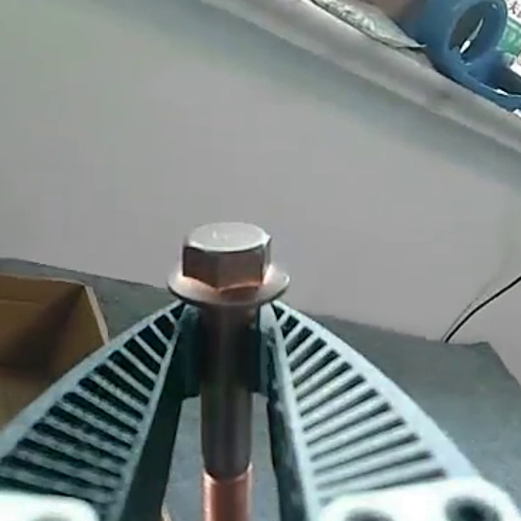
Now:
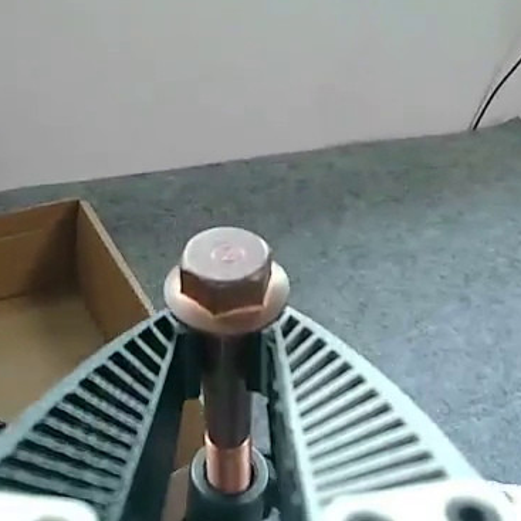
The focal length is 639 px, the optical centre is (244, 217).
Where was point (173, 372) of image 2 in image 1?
on the gripper
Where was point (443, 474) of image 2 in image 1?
on the gripper
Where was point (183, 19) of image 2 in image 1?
[225, 155]
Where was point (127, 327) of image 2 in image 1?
hidden
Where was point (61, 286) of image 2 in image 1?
[29, 367]
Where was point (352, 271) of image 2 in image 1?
hidden
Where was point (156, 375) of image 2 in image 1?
on the gripper
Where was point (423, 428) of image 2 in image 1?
on the gripper
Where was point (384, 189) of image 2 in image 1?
hidden
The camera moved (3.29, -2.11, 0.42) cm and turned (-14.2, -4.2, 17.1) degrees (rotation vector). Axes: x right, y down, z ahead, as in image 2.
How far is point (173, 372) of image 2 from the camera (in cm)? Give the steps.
In image 1: it moves with the camera, so can't triangulate
Depth by eye ≈ 10.9 cm
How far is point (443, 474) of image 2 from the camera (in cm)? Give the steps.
In image 1: it moves with the camera, so can't triangulate
Depth by eye ≈ 8.4 cm
